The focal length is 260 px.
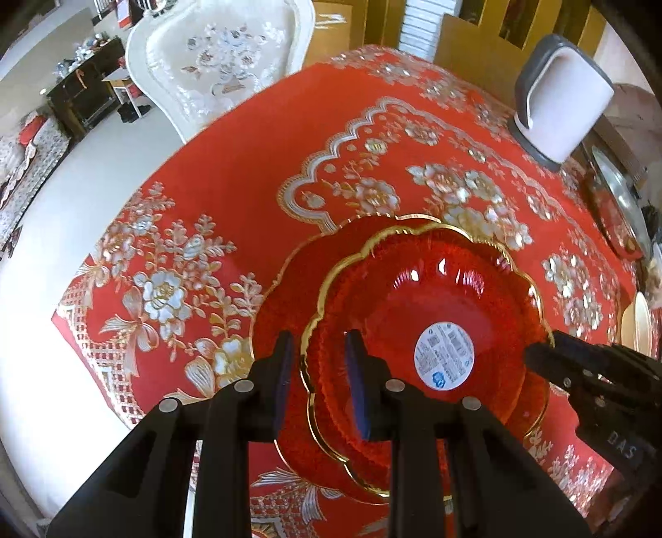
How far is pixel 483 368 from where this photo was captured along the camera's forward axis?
128 millimetres

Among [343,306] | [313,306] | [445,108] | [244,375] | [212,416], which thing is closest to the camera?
[212,416]

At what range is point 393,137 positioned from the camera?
28.3cm

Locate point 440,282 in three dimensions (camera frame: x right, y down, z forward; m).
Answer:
(0.076, 0.007, 0.147)

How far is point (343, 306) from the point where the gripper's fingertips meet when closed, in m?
0.021

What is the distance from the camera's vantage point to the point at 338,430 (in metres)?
0.103

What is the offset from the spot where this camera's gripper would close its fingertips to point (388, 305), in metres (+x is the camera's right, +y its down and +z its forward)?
(0.040, -0.015, 0.013)

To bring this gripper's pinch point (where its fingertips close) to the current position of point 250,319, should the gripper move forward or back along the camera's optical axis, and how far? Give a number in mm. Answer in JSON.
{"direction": "forward", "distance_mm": 68}

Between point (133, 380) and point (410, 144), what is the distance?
400mm

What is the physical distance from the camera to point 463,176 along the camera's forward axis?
26.2 centimetres

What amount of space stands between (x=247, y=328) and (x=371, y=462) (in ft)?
0.453

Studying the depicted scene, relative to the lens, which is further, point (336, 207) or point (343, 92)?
point (343, 92)

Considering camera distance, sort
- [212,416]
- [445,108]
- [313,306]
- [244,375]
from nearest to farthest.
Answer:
[212,416] < [313,306] < [244,375] < [445,108]

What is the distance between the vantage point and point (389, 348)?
138 millimetres

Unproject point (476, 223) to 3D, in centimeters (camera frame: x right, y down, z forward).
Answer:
(17.2, -5.3, 23.7)

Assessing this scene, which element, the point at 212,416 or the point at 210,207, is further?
the point at 210,207

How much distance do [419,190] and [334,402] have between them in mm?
227

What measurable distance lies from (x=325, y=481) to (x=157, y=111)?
8.332ft

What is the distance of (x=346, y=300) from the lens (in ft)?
0.435

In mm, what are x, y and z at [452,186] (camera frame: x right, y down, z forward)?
(154, -99, 255)

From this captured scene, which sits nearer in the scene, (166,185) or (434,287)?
(434,287)

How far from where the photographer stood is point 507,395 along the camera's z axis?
108 mm

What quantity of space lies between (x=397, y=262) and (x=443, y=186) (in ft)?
0.565

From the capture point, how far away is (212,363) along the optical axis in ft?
0.605

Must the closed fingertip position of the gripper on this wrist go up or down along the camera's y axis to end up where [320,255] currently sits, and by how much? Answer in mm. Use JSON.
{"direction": "up", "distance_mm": 45}

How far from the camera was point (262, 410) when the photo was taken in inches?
2.78

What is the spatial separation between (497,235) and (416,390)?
9.61 inches
